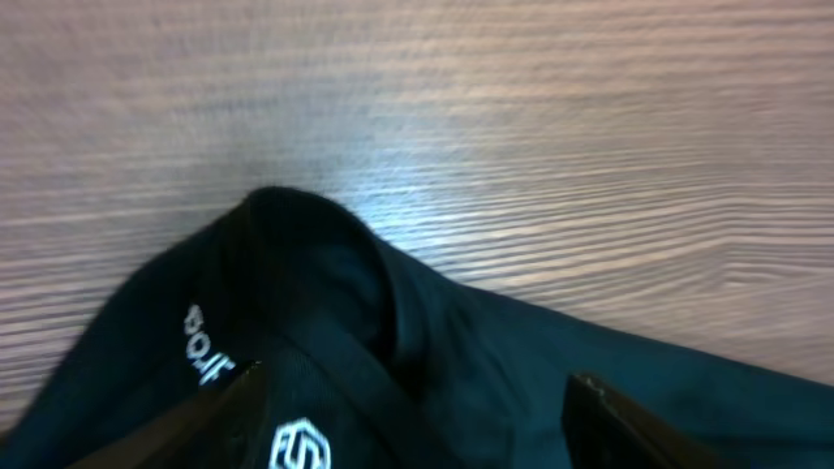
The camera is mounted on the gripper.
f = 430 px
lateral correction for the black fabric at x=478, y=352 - right
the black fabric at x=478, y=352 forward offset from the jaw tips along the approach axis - 6.9 cm
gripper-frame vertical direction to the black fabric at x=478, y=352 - down
